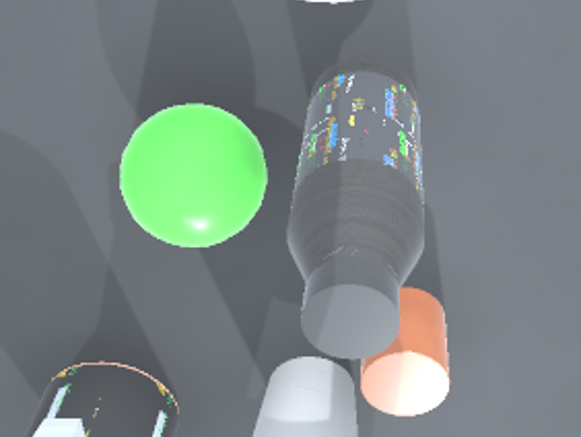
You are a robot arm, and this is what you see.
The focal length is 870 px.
(1) From the viewpoint of this shot, is the cylinder at (411,359) under 19 centimetres away? Yes or no?
Solution: no
(2) From the viewpoint of this shot, is the bottle at (357,205) under 10 centimetres away? Yes or no?
Solution: no
(3) From the viewpoint of this shot, is the ball at (192,176) under 17 centimetres away? Yes or no?
Solution: no
